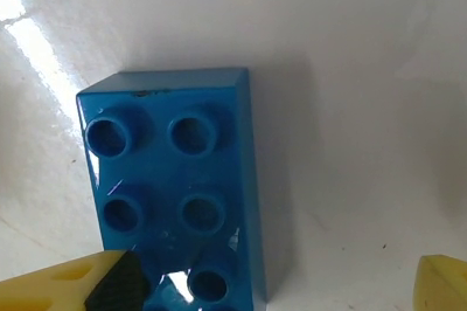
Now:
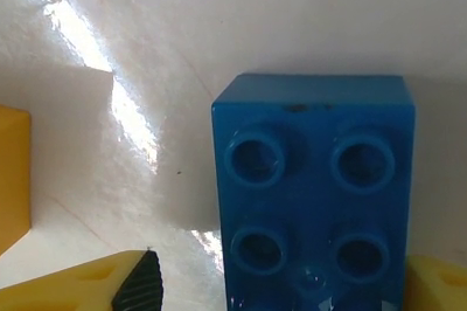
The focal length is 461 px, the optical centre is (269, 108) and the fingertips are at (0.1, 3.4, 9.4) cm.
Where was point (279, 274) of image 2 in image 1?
[140, 234]
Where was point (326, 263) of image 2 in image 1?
[175, 221]
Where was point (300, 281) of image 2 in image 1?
[158, 238]
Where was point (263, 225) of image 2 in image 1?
[121, 192]
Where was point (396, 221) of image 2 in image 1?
[228, 182]
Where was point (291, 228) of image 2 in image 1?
[146, 194]
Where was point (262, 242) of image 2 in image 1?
[122, 207]
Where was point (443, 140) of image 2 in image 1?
[287, 119]
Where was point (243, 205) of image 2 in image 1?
[104, 177]
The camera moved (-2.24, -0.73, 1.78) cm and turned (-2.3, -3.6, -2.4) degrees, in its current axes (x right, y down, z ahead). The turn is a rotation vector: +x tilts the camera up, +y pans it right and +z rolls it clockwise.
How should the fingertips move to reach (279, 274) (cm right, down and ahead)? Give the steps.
Match in image 1: (140, 234)
Lens distortion: small
Corrected for the turn = (140, 234) rotated by (2.3, 3.6, 2.4) degrees = (167, 208)
Parallax in x = 167 − 279 = -112 px
Pixels from centre = 167 − 269 = -102 px
Depth = (focal length × move right − pixels from centre × move ahead) ÷ parallax = (461 × (-2.24) − (-102) × 1.78) ÷ (-112) = (-1032.64 − (-181.56)) ÷ (-112) = -851.08 ÷ (-112) = 7.6 cm
Right of the camera = (x − centre x) × depth ÷ focal length = (279 − 269) × 7.6 ÷ 461 = 0.2 cm
Down from the camera = (y − centre y) × depth ÷ focal length = (274 − 108) × 7.6 ÷ 461 = 2.7 cm
Offset = (right, down, depth) − fingertips = (0.2, 2.7, 7.6) − (0.1, 3.4, 9.4) = (0.1, -0.7, -1.8) cm
Between the fingers? maybe
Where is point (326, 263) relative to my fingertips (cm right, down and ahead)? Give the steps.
Match in image 1: (175, 221)
Lens distortion: small
Corrected for the turn = (175, 221) rotated by (2.3, 3.6, 2.4) degrees = (201, 197)
Parallax in x = 201 − 326 = -125 px
Pixels from centre = 201 − 269 = -68 px
Depth = (focal length × move right − pixels from centre × move ahead) ÷ parallax = (461 × (-2.24) − (-68) × 1.78) ÷ (-125) = (-1032.64 − (-121.04)) ÷ (-125) = -911.6 ÷ (-125) = 7.3 cm
Right of the camera = (x − centre x) × depth ÷ focal length = (326 − 269) × 7.3 ÷ 461 = 0.9 cm
Down from the camera = (y − centre y) × depth ÷ focal length = (263 − 108) × 7.3 ÷ 461 = 2.5 cm
Offset = (right, down, depth) − fingertips = (0.9, 2.5, 7.3) − (0.1, 3.4, 9.4) = (0.8, -0.9, -2.1) cm
Between the fingers? maybe
